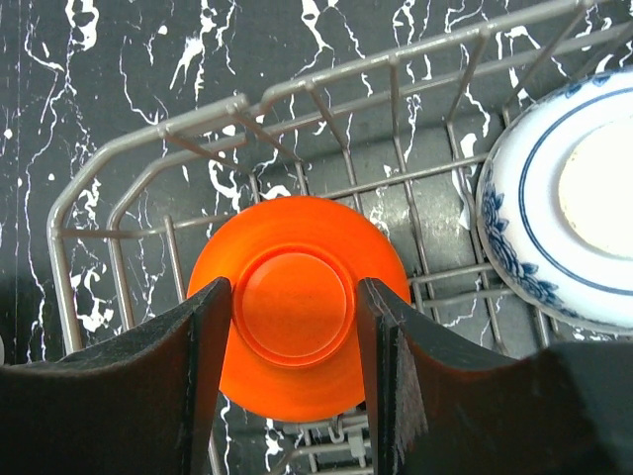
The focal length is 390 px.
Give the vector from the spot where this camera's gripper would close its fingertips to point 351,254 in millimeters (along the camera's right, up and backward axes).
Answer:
(21, 12, 0)

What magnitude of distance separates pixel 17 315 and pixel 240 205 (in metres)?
0.183

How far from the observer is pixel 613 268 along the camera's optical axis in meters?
0.136

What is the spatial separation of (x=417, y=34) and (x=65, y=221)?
0.834 ft

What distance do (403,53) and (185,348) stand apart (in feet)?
0.366

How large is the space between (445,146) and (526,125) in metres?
0.053

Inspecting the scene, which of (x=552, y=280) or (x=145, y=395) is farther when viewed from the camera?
(x=552, y=280)

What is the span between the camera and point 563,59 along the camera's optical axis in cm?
20.3

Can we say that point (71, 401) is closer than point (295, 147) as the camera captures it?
Yes

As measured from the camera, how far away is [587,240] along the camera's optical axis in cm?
13.4

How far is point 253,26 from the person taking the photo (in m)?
0.237

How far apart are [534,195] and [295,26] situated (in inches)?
6.63

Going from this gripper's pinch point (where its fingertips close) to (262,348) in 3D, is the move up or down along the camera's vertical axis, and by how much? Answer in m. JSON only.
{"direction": "down", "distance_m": 0.023}

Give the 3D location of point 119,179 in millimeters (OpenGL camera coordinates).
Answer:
(-130, 40, -255)

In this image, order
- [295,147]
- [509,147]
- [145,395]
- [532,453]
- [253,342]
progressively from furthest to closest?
[295,147]
[509,147]
[253,342]
[145,395]
[532,453]

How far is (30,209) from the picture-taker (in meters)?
0.269

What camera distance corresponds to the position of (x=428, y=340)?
83mm

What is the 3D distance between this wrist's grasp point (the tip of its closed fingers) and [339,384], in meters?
0.043

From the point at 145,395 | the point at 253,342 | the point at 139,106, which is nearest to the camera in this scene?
the point at 145,395

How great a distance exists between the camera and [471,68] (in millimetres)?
148

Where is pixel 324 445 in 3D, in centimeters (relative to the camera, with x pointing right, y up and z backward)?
(0.4, -11.9, -22.5)

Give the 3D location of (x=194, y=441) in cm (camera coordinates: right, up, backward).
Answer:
(-3.1, -5.1, -9.8)

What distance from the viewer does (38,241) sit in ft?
0.876

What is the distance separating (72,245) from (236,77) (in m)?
0.158

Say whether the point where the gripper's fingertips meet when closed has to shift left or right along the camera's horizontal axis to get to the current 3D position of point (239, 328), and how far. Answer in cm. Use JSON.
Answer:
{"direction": "left", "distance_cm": 2.0}

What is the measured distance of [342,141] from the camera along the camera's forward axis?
0.689ft

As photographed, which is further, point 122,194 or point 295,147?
point 122,194
